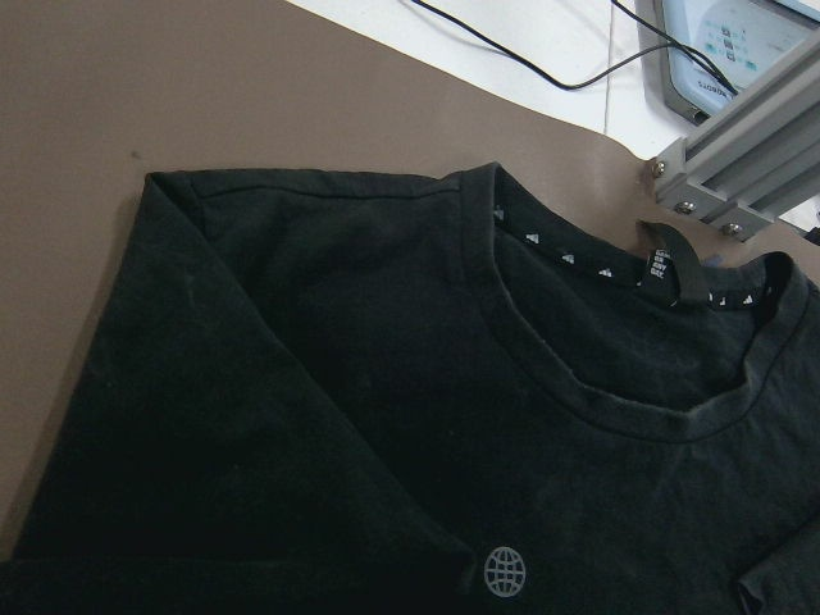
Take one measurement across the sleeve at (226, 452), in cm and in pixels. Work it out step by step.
Actual size ≈ 14.4 cm
Edge pixels: (73, 394), (461, 543)
Apparent size = √((461 - 73)² + (543 - 394)²) = 416 px
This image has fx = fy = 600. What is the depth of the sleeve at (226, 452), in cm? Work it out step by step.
Depth = focal length × actual size / apparent size = 600 × 14.4 / 416 = 20.8 cm
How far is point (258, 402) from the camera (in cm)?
21.3
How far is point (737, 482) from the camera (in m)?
0.277
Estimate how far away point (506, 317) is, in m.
0.261
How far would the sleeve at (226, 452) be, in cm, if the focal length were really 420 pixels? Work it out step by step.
Depth = focal length × actual size / apparent size = 420 × 14.4 / 416 = 14.5 cm
